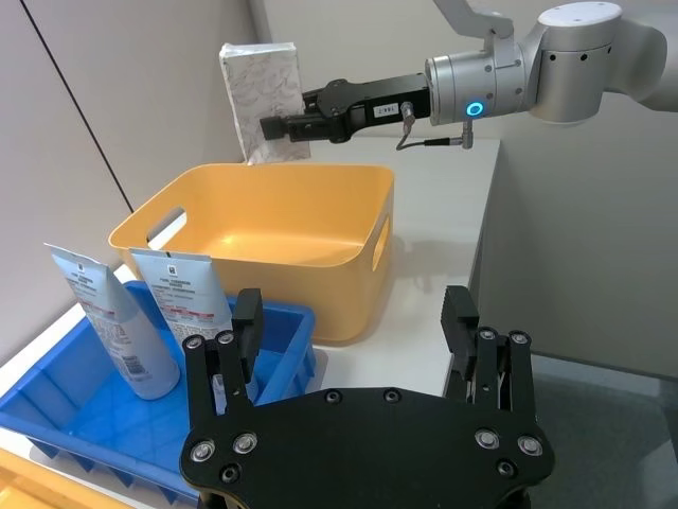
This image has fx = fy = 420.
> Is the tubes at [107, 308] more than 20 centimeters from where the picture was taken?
Yes.
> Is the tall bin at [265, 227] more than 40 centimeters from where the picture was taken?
Yes.
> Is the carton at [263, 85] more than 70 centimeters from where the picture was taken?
No.
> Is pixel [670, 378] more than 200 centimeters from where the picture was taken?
No.
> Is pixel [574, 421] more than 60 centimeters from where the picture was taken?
Yes.
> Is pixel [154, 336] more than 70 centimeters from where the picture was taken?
No.
